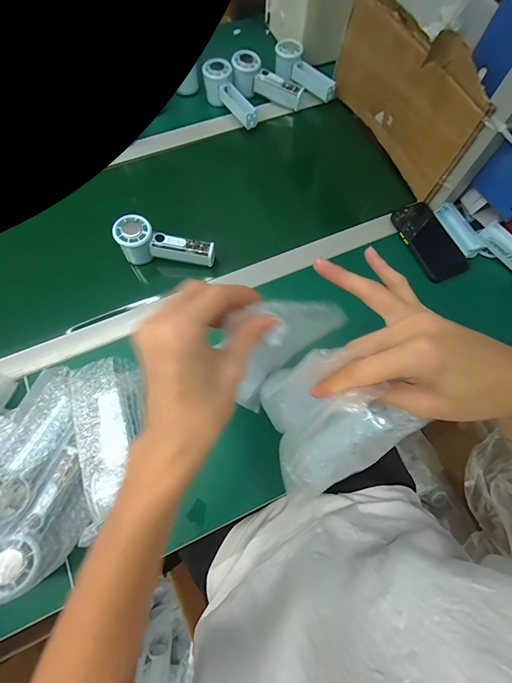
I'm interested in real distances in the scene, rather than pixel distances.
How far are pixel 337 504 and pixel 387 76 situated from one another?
28.00 inches

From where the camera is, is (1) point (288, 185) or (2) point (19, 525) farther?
(1) point (288, 185)

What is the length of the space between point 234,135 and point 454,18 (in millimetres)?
561

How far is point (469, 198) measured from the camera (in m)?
0.56

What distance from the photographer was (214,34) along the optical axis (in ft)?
2.48

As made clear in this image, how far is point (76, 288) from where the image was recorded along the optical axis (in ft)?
2.54

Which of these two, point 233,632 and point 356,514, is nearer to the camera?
point 233,632

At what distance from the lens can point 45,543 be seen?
35.6cm

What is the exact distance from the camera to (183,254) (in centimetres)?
51.5

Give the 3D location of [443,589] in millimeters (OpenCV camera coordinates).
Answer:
(141, 187, 242)

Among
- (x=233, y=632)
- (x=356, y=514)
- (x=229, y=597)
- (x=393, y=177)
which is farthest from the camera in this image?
(x=393, y=177)

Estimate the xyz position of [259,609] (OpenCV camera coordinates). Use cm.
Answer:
(0.4, 27.7, 33.1)

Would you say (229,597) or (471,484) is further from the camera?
(471,484)

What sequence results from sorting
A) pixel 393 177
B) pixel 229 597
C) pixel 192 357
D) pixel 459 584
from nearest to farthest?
pixel 192 357 → pixel 459 584 → pixel 229 597 → pixel 393 177

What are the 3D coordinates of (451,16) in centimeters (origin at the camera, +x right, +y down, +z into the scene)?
(42.0, -69.7, 68.9)

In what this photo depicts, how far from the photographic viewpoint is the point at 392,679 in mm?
203

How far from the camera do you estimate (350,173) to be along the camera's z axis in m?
0.69

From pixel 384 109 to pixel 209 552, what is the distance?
801 mm

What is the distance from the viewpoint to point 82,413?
1.281 ft

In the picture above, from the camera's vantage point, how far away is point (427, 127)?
515 millimetres

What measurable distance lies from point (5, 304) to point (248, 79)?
26.47 inches

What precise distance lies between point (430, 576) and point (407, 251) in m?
0.47

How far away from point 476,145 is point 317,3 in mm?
431
